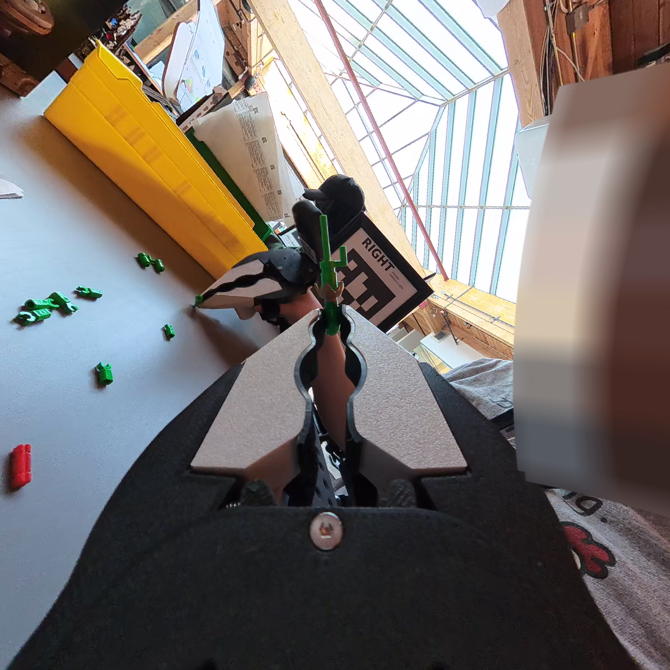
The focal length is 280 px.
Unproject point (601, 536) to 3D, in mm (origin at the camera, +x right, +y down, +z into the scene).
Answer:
(198, 150, 210)

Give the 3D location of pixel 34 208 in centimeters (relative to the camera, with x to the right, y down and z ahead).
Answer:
(-22.0, -9.3, 20.6)

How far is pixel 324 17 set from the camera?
191.30 inches

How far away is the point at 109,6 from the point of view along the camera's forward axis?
0.285m

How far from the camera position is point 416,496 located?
0.061m

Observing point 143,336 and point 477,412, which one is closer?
point 477,412

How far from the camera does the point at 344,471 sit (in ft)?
1.125

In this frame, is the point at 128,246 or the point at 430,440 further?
the point at 128,246

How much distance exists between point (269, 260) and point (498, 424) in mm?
341

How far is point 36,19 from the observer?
259mm

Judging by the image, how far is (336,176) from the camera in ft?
1.061

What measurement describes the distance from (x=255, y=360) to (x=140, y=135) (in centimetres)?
41.4

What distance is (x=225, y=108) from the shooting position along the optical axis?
2.111 ft

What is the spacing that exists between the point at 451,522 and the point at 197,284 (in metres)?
0.408

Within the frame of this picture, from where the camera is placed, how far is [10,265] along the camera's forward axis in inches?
6.26

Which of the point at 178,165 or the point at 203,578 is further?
the point at 178,165

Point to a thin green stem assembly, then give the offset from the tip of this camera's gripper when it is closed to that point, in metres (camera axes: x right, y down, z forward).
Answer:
(328, 270), offset (-0.003, -0.017, -0.018)

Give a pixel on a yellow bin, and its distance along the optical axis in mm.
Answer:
(145, 156), 358 mm

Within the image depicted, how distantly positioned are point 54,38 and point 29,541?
1.447 feet
